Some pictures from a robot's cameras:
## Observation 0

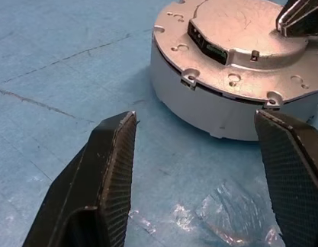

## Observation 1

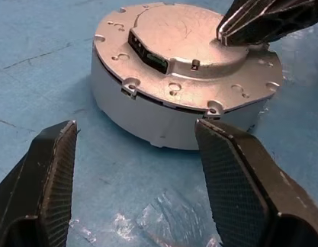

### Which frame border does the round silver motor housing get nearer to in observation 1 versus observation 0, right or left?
Left.

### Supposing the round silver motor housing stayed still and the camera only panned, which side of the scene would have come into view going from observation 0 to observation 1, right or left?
Right.

